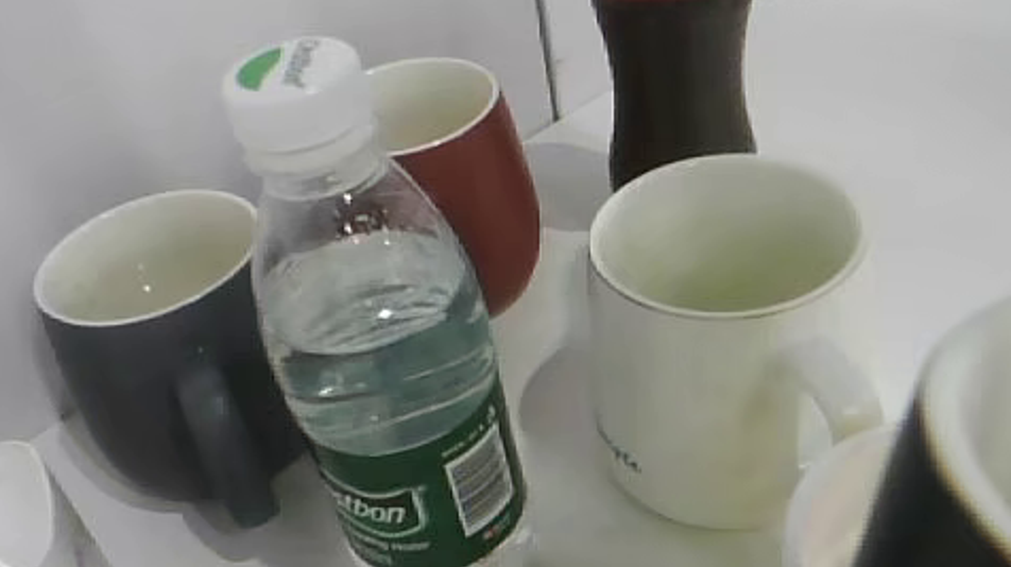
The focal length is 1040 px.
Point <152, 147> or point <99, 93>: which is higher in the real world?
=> Point <99, 93>
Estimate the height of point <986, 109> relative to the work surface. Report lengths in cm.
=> About 0.0 centimetres
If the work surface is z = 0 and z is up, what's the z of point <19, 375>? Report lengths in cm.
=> About 2.6 centimetres
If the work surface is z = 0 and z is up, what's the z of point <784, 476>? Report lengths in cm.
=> About 2.3 centimetres
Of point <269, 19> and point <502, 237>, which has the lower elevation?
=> Point <502, 237>
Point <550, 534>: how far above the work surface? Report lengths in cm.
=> About 0.0 centimetres
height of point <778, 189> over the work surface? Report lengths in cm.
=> About 8.0 centimetres
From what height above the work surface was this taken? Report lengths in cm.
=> About 26.7 centimetres
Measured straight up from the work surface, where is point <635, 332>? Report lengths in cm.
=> About 7.6 centimetres
